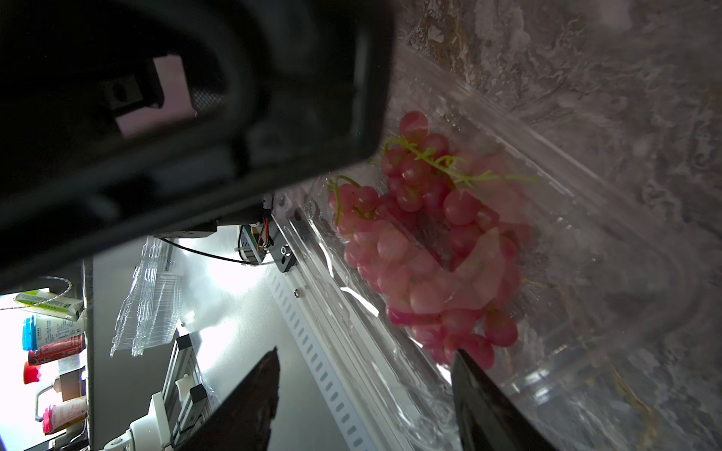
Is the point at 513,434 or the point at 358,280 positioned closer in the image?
the point at 513,434

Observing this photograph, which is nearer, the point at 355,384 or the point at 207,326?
the point at 355,384

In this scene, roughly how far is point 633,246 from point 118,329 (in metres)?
0.78

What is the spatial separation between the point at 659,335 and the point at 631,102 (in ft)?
0.35

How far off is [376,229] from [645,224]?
13.5cm

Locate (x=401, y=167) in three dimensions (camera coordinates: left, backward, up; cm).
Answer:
(-2.5, -15.7, 3.1)

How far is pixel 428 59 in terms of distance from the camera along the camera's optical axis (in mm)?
192

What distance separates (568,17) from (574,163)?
7.5cm

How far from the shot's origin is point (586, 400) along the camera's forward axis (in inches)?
5.56

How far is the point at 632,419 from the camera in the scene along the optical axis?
13.0cm

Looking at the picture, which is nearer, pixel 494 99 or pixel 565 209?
pixel 565 209

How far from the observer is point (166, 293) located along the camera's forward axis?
59.1 centimetres

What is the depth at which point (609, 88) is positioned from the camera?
0.13 m

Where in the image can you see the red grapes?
(430,249)

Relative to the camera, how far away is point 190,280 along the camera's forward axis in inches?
23.21

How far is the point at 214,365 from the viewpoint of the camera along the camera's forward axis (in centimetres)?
51.6

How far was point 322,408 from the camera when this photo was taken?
29.3 cm

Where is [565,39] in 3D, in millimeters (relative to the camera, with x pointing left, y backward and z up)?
(-113, -140, 94)
